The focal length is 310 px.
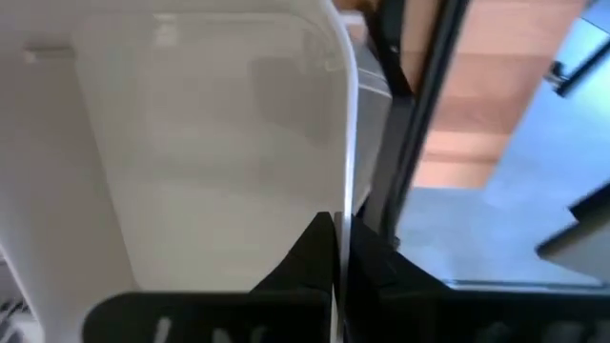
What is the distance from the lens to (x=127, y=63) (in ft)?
0.495

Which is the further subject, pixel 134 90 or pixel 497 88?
pixel 497 88

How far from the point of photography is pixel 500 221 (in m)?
1.674

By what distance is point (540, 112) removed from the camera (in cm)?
126.8

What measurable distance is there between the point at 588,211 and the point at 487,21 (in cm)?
32.4

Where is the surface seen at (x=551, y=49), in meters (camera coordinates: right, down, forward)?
(0.246, -0.123, 0.304)

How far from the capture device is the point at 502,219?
1.663 m

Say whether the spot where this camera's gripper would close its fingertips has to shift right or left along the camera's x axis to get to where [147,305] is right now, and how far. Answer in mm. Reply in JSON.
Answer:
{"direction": "left", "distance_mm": 28}

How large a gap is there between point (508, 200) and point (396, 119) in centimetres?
175.4

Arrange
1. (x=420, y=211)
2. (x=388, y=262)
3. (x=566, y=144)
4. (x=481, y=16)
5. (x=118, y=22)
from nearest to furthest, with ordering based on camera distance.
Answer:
(x=388, y=262)
(x=118, y=22)
(x=481, y=16)
(x=566, y=144)
(x=420, y=211)

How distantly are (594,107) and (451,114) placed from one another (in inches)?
52.18

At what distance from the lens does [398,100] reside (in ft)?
0.479

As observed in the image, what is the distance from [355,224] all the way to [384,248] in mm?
16

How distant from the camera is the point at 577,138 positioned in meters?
1.320

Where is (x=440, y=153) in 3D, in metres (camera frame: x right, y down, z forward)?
(0.176, -0.024, 0.398)

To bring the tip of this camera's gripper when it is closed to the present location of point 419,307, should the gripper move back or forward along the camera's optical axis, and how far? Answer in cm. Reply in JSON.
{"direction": "back", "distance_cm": 7.0}

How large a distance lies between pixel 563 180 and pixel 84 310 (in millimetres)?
1897

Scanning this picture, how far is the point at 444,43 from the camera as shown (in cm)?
28.9

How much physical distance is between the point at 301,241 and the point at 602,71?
1.576 metres

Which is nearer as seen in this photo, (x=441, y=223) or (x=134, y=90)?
(x=134, y=90)

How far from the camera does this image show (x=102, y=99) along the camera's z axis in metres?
0.159

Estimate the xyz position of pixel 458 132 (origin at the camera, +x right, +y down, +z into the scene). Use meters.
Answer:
(0.188, -0.048, 0.375)

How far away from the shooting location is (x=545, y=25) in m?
0.289

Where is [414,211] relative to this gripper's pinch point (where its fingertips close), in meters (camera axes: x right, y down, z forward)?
(0.577, 0.191, 1.549)

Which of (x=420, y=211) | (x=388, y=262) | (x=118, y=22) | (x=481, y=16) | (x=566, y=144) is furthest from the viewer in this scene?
(x=420, y=211)

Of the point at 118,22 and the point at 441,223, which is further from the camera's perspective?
the point at 441,223

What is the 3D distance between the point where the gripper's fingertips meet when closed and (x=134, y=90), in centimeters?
12.4
